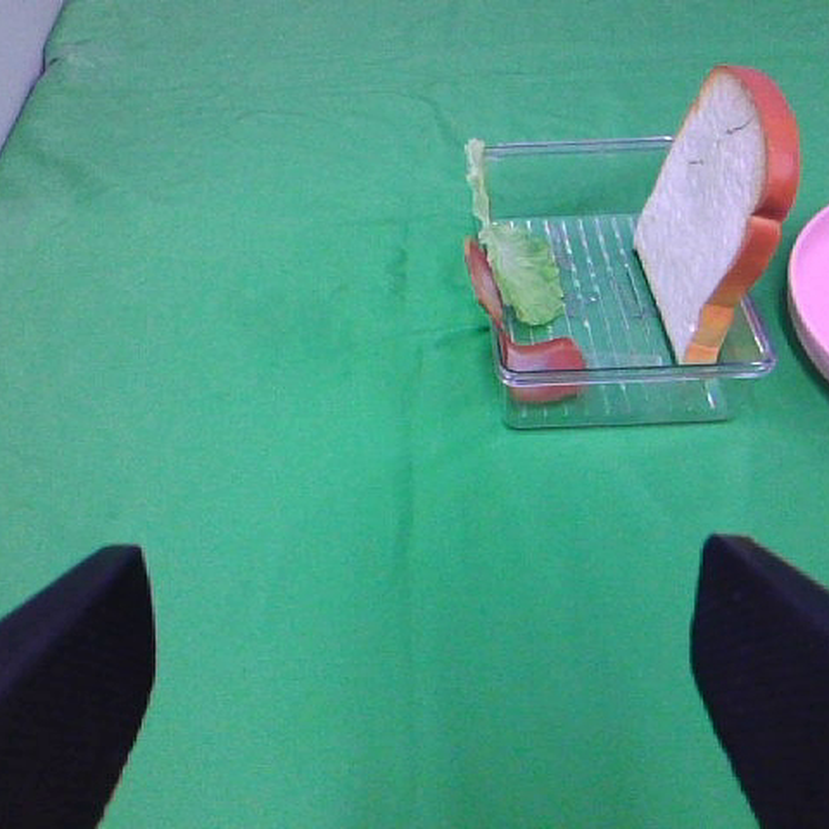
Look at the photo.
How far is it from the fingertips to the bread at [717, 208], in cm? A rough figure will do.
36 centimetres
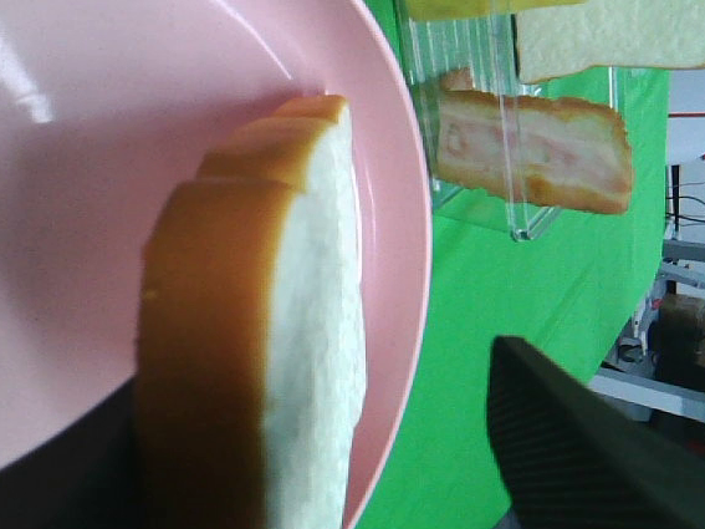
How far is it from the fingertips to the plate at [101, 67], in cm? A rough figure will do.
10 centimetres
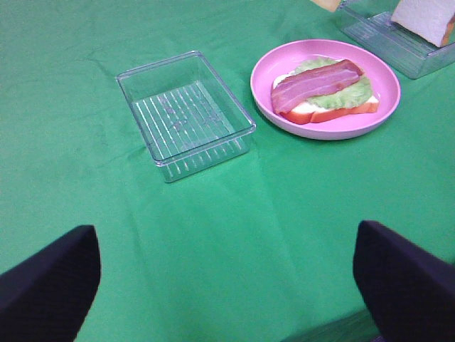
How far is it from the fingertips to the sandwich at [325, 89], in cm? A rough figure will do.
42 centimetres
